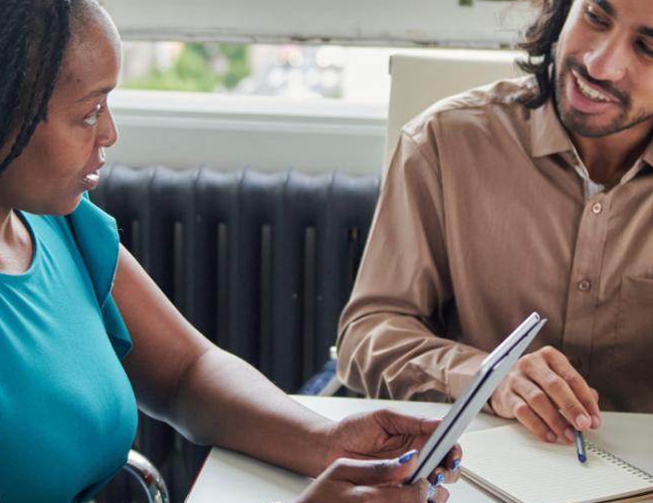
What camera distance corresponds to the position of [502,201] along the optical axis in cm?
168

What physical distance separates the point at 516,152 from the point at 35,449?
0.87 meters

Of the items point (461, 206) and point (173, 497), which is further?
point (173, 497)

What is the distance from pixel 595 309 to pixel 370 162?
79cm

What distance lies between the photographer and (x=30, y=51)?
3.55 ft

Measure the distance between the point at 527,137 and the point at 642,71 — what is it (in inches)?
8.0

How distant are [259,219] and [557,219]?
783mm

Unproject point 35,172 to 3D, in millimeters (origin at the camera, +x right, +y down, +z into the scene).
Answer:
(-292, -80, 1132)

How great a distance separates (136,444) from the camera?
94.9 inches

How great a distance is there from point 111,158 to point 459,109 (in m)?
0.95

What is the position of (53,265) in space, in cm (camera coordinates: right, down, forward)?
(-31, 2, 128)

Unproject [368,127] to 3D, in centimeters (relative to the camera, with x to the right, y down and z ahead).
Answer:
(9, -26, 233)

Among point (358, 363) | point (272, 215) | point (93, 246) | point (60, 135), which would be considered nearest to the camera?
point (60, 135)

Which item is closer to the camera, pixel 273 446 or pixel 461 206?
pixel 273 446

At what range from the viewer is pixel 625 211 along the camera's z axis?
64.9 inches

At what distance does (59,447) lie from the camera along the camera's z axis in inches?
45.5

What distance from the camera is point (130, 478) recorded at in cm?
239

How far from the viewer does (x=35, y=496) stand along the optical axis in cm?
115

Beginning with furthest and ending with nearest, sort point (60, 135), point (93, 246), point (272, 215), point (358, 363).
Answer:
point (272, 215) > point (358, 363) > point (93, 246) > point (60, 135)

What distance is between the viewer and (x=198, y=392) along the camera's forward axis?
1391 millimetres

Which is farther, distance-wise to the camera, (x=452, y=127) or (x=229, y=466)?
(x=452, y=127)

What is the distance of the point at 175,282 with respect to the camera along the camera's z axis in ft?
7.69

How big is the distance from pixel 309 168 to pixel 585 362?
0.85m
